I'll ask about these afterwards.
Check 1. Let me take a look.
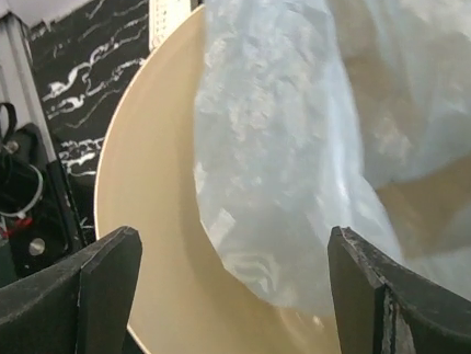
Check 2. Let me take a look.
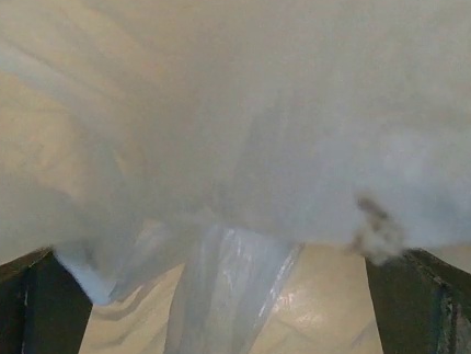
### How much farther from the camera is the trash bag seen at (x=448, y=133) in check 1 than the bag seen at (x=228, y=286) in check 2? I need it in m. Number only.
0.085

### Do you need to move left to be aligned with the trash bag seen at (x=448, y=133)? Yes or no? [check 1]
No

